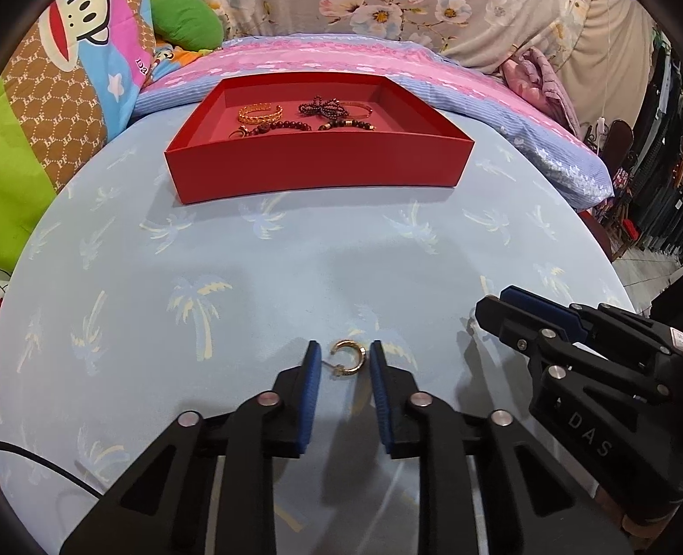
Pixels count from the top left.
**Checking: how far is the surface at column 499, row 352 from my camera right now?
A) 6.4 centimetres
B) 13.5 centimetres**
B

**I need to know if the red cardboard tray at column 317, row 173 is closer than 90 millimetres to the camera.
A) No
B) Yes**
A

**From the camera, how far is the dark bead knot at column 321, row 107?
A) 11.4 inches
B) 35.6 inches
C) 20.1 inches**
A

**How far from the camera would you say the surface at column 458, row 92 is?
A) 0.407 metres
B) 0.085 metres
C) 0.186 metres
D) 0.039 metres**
A

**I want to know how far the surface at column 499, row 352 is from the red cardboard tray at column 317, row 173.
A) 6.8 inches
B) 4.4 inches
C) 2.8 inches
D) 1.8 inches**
A

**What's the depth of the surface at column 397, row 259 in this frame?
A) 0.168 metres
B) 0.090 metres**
A

